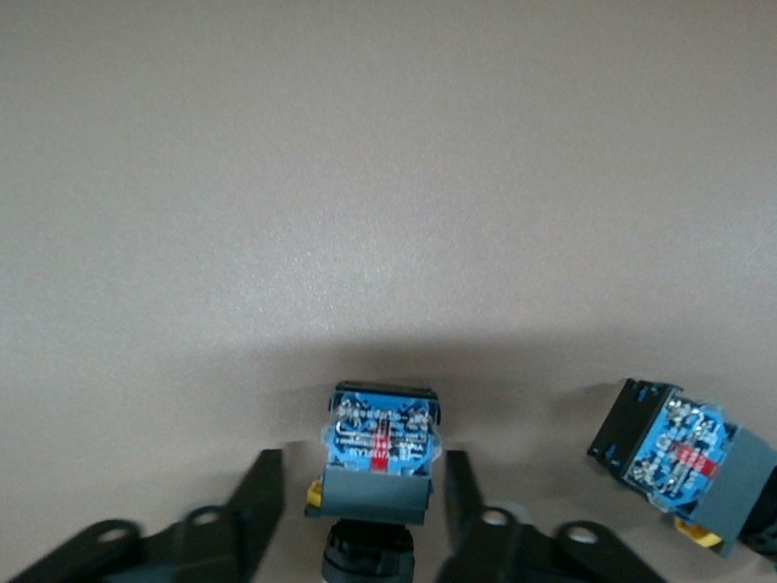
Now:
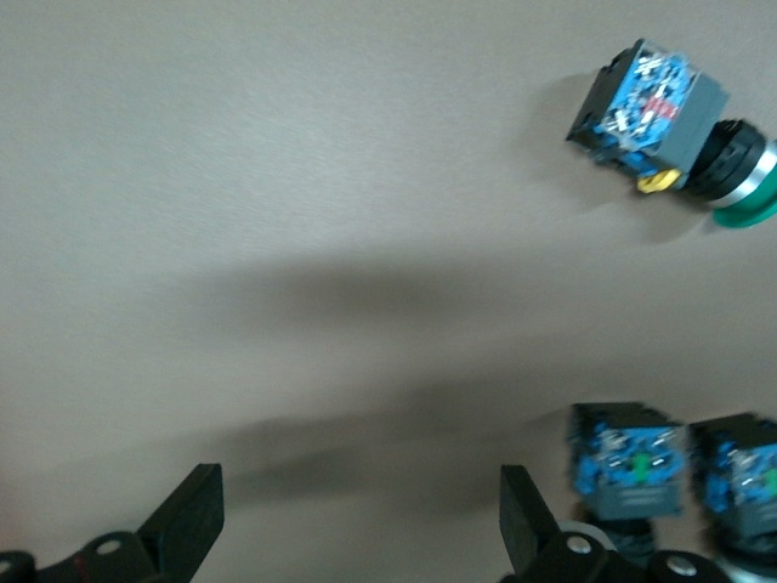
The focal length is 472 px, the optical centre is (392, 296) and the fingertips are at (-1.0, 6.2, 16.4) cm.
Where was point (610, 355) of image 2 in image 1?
out of view
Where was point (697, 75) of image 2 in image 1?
[737, 431]
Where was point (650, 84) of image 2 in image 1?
[682, 435]
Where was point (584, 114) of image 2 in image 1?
[606, 439]
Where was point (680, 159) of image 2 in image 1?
[723, 527]
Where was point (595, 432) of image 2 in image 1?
out of view
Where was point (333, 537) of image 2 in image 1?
out of view
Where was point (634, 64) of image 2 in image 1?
[663, 412]
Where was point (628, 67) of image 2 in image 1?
[656, 413]
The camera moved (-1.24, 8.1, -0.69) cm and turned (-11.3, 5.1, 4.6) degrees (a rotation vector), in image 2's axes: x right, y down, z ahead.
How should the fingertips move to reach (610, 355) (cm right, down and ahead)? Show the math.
In image 1: out of view, so can't triangulate
Estimated depth ≈ 20.6 cm
Right of the camera = (x − centre x) × depth / focal length = (610 − 392) × 20.6 / 472 = 9.5 cm
Down from the camera = (y − centre y) × depth / focal length = (355 − 296) × 20.6 / 472 = 2.6 cm
Offset = (right, down, depth) − fingertips = (9.5, 2.6, 20.6) − (-1.0, 6.2, 16.4) = (10.5, -3.6, 4.2) cm
Between the fingers? no
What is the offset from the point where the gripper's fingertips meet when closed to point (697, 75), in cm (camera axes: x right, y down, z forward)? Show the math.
In image 1: (737, 431)
Lens distortion: small
With the camera's turn undone = (737, 431) rotated by (11.3, -5.1, -4.6) degrees = (673, 306)
Disparity in y = 306 − 75 = 231 px
Pixels from centre = 306 − 296 = 10 px
Depth = (focal length × move down − pixels from centre × move ahead) / disparity = (472 × 8.1 − 10 × (-0.69)) / 231 = (3823.2 − (-6.9)) / 231 = 3830.1 / 231 = 16.6 cm
Right of the camera ≈ 10.9 cm
Down from the camera ≈ -7.9 cm
Offset = (right, down, depth) − fingertips = (10.9, -7.9, 16.6) − (-1.0, 6.2, 16.4) = (11.9, -14.1, 0.2) cm
Between the fingers? no
